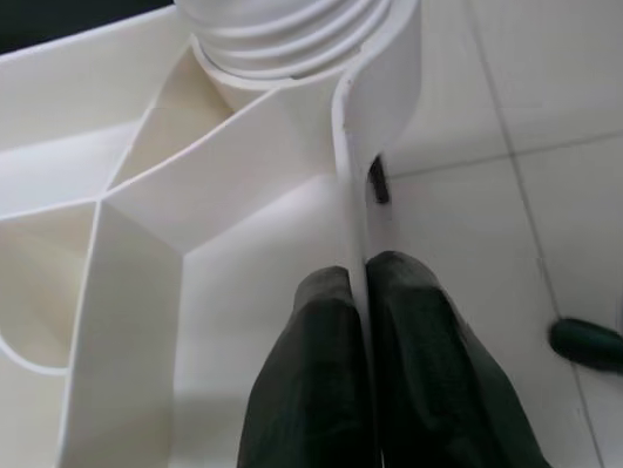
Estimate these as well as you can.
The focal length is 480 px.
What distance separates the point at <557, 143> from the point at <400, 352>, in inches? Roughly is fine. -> 35 in
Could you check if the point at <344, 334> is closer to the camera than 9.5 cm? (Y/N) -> Y
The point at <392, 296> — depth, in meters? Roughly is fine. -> 0.07 m
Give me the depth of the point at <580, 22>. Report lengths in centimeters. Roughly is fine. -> 90 cm
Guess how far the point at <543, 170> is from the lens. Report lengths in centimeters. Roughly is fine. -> 83 cm
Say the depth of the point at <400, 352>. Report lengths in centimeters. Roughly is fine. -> 7 cm
